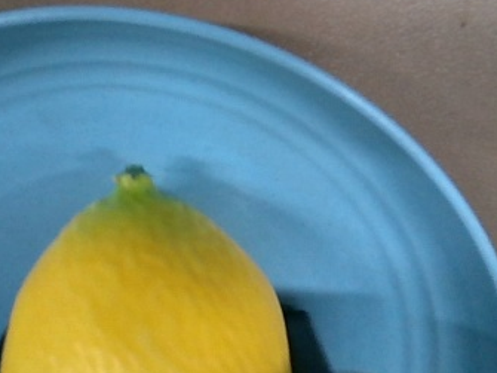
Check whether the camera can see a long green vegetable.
No.

Where in the image can you see a lemon? Write "null" for anything that's not in the picture.
(146, 345)

